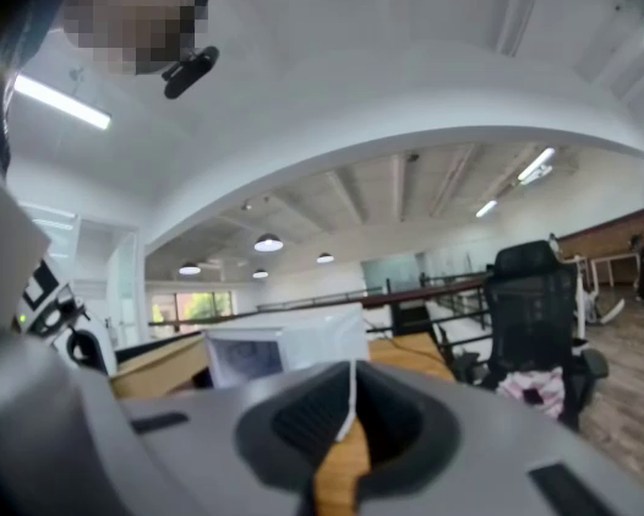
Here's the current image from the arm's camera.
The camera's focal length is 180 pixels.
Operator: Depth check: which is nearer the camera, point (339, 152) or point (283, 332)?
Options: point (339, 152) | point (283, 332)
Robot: point (283, 332)
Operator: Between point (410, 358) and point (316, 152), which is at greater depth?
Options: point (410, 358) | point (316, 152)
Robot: point (316, 152)
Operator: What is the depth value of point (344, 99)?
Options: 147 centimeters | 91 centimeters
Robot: 147 centimeters
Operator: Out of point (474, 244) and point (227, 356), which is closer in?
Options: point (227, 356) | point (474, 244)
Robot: point (227, 356)
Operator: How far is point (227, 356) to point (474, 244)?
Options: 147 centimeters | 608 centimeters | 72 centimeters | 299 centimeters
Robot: 608 centimeters
